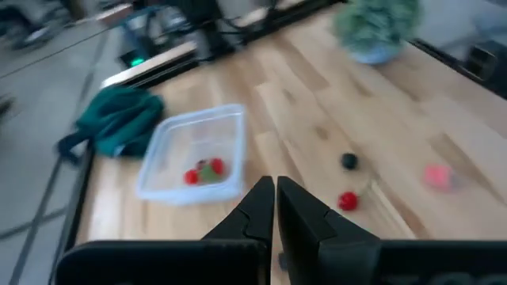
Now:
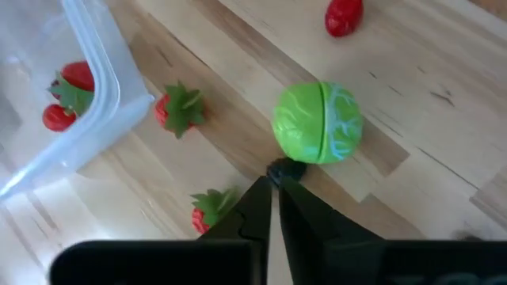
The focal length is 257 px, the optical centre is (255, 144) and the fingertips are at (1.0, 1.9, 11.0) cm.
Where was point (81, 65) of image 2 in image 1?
[220, 162]
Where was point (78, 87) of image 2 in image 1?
[214, 171]
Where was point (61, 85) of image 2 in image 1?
[205, 165]
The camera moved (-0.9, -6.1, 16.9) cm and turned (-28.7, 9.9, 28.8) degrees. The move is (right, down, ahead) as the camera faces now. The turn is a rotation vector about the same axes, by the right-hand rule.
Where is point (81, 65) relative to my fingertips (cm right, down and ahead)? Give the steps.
In image 1: (220, 162)
Lens distortion: small
With the camera's turn undone = (220, 162) rotated by (28.7, -9.9, -28.8) degrees = (150, 59)
Shift in x = 150 − 81 = 69 px
Pixels from centre = 150 − 255 = -105 px
Depth = (focal length × move right − pixels from centre × move ahead) / shift = (257 × (-0.9) − (-105) × 16.9) / 69 = (-231.3 − (-1774.5)) / 69 = 1543.2 / 69 = 22.4 cm
Right of the camera ≈ -15.4 cm
Down from the camera ≈ -7.0 cm
From the fingertips = (right, down, depth) − fingertips = (-15.4, -7.0, 22.4) − (1.0, 1.9, 11.0) = (-16.4, -8.9, 11.4) cm
Is that point where the fingertips would close? no
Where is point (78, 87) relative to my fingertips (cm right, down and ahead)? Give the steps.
In image 1: (214, 171)
Lens distortion: small
With the camera's turn undone = (214, 171) rotated by (28.7, -9.9, -28.8) degrees = (150, 72)
Shift in x = 150 − 78 = 72 px
Pixels from centre = 150 − 255 = -105 px
Depth = (focal length × move right − pixels from centre × move ahead) / shift = (257 × (-0.9) − (-105) × 16.9) / 72 = (-231.3 − (-1774.5)) / 72 = 1543.2 / 72 = 21.4 cm
Right of the camera ≈ -14.9 cm
Down from the camera ≈ -4.8 cm
From the fingertips = (right, down, depth) − fingertips = (-14.9, -4.8, 21.4) − (1.0, 1.9, 11.0) = (-15.9, -6.7, 10.4) cm
Is that point where the fingertips would close? no
